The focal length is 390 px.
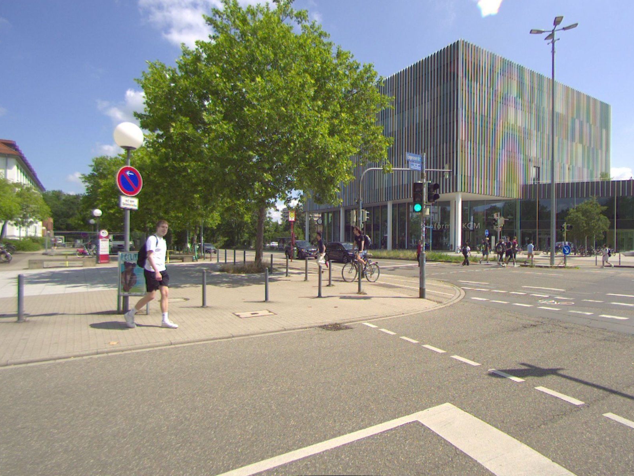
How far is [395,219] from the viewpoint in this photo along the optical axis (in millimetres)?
69224

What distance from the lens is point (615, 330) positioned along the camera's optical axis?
6503 millimetres

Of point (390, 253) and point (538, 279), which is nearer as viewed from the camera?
point (538, 279)

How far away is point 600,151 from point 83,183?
306 feet

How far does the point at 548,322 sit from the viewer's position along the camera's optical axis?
7.20 metres

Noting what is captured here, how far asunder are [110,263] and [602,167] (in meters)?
86.1

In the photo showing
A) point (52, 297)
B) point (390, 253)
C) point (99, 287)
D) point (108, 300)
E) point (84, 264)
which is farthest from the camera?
point (390, 253)

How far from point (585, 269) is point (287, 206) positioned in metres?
16.6

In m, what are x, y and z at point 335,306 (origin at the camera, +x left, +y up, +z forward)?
(-0.43, -1.52, 8.94)

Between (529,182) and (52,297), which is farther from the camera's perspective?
(529,182)

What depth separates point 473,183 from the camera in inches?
2102

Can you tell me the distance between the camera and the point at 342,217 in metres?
77.6

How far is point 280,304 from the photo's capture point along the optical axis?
932 centimetres

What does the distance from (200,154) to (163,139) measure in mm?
3606

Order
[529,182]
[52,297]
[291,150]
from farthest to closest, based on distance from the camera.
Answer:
[529,182], [291,150], [52,297]

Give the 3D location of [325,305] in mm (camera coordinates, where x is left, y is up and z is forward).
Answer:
(-206, -1521, 9154)

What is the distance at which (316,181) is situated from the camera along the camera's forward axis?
14421 mm

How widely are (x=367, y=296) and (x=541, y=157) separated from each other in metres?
64.7

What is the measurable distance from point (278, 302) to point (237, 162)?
24.7 ft

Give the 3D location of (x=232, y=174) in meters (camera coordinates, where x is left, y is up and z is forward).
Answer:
(2.90, 2.13, 13.76)

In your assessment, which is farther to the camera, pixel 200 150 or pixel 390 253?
pixel 390 253

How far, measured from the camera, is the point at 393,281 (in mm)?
13966

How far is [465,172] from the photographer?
52846 mm
